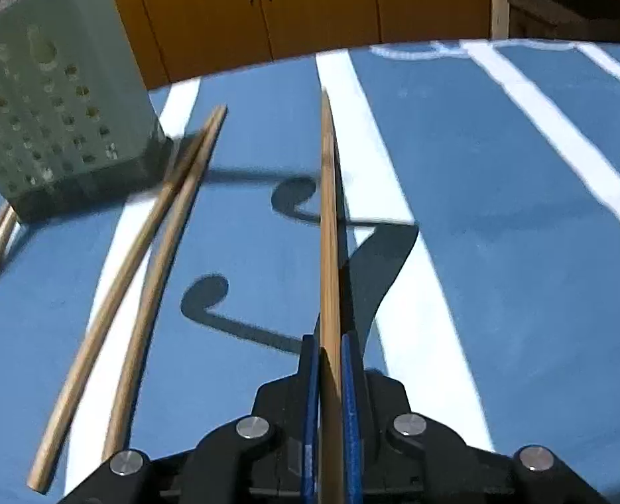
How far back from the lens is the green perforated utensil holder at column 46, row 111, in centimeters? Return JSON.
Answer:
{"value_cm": 18.9}
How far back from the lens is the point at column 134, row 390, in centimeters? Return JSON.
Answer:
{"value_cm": 14.8}
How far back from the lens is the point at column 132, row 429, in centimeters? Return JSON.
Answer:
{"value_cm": 13.7}
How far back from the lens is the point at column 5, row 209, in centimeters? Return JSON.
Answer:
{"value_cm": 26.4}
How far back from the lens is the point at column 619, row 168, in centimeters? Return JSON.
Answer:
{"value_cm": 18.4}
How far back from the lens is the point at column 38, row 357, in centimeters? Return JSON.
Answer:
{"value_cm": 16.6}
